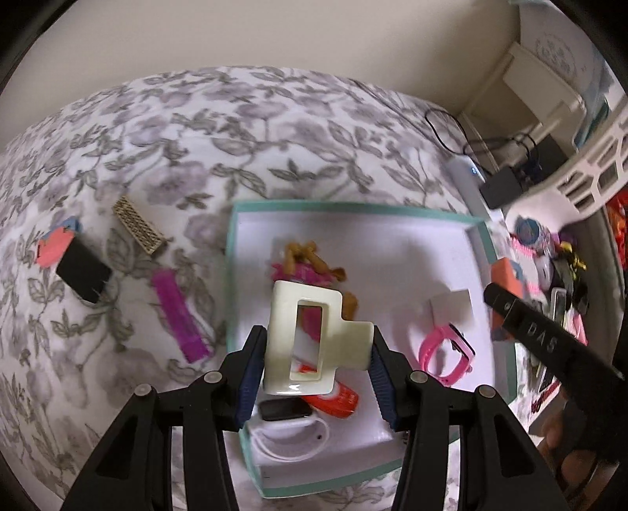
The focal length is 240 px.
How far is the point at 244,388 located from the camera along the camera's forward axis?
0.074 meters

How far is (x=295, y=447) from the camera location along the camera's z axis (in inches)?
6.10

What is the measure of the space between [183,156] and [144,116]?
0.136m

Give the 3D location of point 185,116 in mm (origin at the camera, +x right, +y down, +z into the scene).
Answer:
(-172, -208, 243)

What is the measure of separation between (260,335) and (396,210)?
0.597 feet

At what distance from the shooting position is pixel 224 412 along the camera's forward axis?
63mm

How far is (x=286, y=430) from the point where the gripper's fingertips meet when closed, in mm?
99

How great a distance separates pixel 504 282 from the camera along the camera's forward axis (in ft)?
0.490

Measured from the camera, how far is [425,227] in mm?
255

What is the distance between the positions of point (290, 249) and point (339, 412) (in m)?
0.130

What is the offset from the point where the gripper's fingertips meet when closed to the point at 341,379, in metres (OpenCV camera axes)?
(0.023, 0.055, 0.054)

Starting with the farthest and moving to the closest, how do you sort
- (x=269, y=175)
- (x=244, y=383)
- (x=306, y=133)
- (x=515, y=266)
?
(x=306, y=133), (x=269, y=175), (x=515, y=266), (x=244, y=383)

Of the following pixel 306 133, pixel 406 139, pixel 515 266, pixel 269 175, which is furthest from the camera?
pixel 406 139

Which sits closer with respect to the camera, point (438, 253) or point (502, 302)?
point (502, 302)

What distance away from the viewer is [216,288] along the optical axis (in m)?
0.190

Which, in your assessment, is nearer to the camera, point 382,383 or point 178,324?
point 382,383

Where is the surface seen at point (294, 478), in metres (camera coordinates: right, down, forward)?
(-0.015, 0.173, 0.146)

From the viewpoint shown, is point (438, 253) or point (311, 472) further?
point (438, 253)

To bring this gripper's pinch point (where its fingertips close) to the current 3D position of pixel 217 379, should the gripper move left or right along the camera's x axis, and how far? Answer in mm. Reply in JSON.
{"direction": "left", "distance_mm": 33}

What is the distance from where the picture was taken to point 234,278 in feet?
0.584

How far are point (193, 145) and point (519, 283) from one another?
35.8 cm

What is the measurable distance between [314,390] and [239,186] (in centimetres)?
19.9

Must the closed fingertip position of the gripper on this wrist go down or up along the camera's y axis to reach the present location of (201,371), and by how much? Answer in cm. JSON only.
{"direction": "down", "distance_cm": 4.5}

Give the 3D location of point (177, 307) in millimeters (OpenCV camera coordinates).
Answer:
(-108, 29, 170)

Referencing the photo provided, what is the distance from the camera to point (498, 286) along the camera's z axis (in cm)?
14.8

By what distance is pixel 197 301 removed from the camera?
18.3 centimetres

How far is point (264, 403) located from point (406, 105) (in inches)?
20.18
